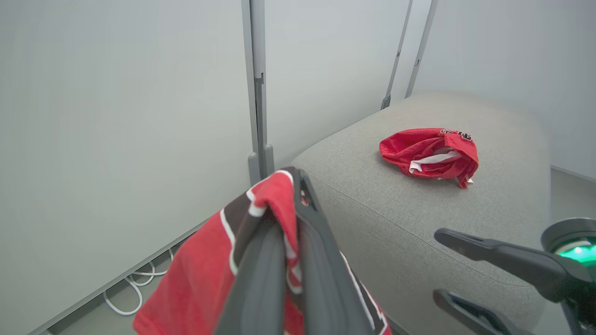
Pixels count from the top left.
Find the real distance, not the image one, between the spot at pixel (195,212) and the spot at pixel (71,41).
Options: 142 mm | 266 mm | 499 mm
499 mm
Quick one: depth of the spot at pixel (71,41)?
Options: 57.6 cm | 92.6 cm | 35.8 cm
35.8 cm
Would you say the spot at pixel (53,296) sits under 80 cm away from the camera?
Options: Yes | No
Yes
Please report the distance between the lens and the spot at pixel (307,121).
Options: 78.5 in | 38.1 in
38.1 in
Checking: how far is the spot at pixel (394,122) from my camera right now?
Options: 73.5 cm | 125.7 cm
73.5 cm
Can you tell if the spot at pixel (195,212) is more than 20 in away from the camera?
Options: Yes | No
Yes
